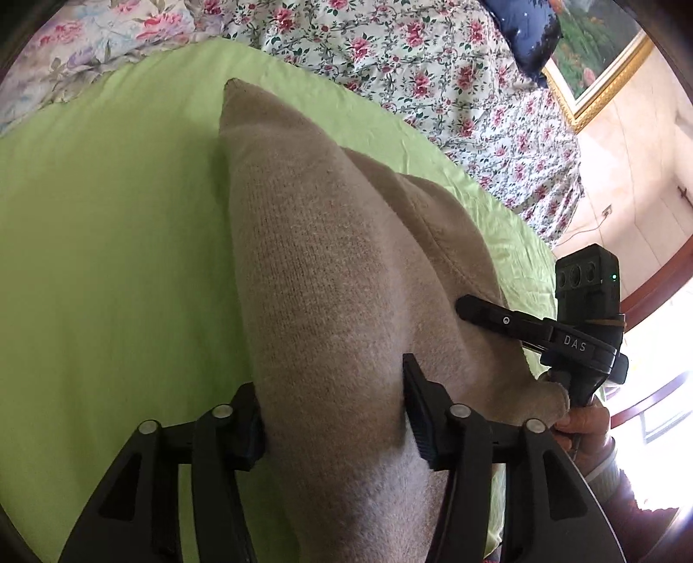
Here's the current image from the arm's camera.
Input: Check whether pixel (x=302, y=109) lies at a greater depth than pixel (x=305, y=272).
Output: yes
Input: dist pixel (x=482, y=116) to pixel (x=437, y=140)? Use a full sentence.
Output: Pixel (x=437, y=140) lies at a distance from pixel (x=482, y=116) of about 12.9 cm.
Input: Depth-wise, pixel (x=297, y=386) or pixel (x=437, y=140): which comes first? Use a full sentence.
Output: The nearer to the camera, of pixel (x=297, y=386) and pixel (x=437, y=140), is pixel (x=297, y=386).
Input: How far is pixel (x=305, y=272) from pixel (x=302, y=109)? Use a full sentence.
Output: The direct distance between pixel (x=305, y=272) and pixel (x=302, y=109) works out to 31.2 cm.
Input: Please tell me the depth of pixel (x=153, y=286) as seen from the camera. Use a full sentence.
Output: The estimated depth of pixel (x=153, y=286) from the camera is 12.8 cm.
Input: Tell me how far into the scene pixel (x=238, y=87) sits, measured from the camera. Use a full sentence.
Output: Pixel (x=238, y=87) sits 15.0 cm from the camera.
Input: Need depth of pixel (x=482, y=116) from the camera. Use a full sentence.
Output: Seen from the camera, pixel (x=482, y=116) lies at a depth of 43.6 cm.
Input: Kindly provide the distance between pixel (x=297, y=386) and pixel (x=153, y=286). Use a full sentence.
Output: The straight-line distance between pixel (x=297, y=386) and pixel (x=153, y=286) is 11.1 cm.
